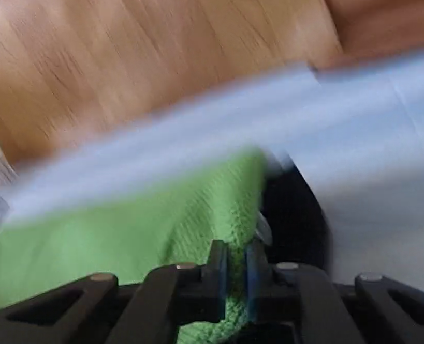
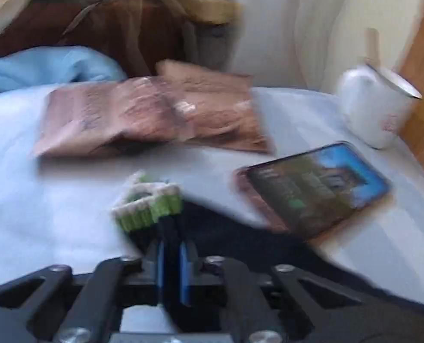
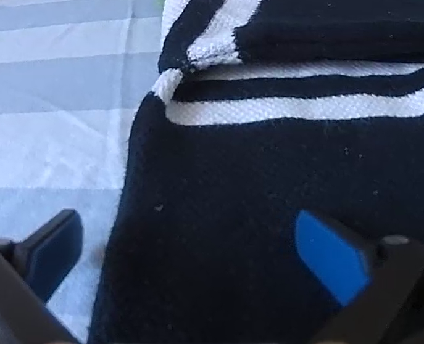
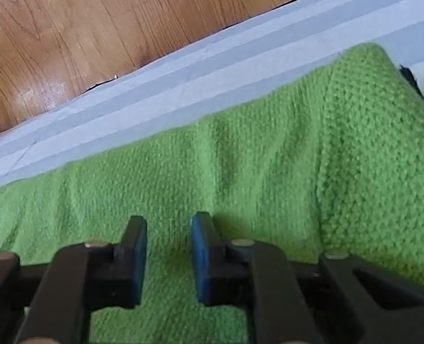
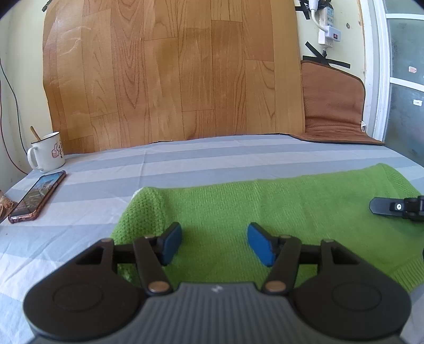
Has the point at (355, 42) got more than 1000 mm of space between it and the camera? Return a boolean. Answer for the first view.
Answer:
False
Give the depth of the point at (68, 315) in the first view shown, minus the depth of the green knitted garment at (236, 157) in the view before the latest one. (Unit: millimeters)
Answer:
-91 mm.
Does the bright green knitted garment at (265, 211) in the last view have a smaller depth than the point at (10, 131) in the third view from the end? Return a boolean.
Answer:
True
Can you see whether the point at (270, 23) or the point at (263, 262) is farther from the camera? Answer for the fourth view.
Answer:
The point at (270, 23).
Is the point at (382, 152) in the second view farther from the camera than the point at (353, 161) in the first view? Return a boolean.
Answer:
True
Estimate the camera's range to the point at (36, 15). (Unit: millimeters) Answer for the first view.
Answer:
547 mm.
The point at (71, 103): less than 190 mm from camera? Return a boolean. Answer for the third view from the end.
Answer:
False
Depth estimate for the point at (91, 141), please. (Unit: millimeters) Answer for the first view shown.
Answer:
668 mm.
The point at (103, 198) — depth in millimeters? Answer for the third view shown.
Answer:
184 mm.
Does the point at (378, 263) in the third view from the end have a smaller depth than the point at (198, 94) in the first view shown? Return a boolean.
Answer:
True
